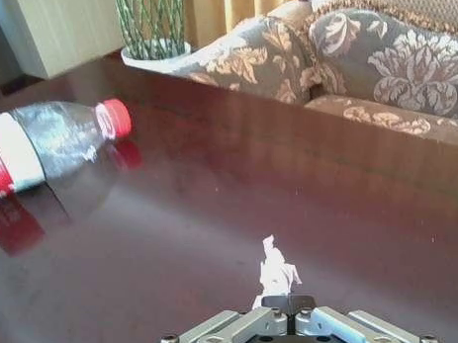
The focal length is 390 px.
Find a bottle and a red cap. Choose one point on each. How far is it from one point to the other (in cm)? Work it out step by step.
Bottle: at (19, 148), depth ≈ 29.3 cm
Red cap: at (114, 116), depth ≈ 35.2 cm
Offset across the image ≈ 6.4 cm
Depth offset = 35.2 − 29.3 = 5.9 cm
Total distance = √(offset across the image² + depth offset²) = √(6.4² + 5.9²) = 8.7 cm
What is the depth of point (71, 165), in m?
0.332
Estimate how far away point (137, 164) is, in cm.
35.3
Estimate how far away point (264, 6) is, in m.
2.132
